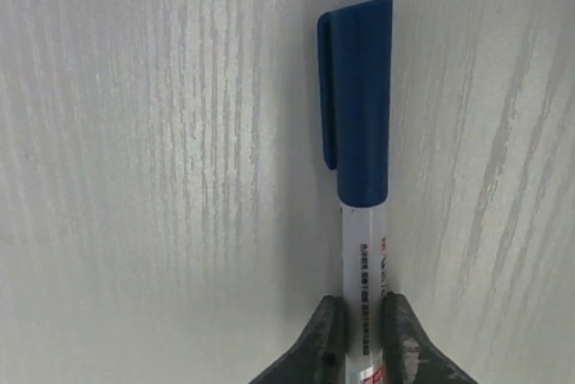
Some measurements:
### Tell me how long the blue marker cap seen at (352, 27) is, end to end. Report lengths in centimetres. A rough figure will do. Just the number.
4

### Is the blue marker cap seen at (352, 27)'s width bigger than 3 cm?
No

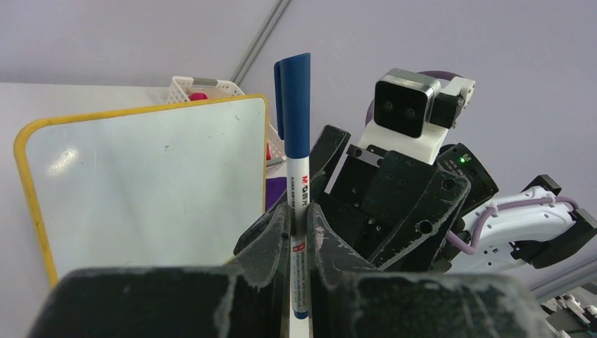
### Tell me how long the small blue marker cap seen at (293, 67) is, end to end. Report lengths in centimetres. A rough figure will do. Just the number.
4

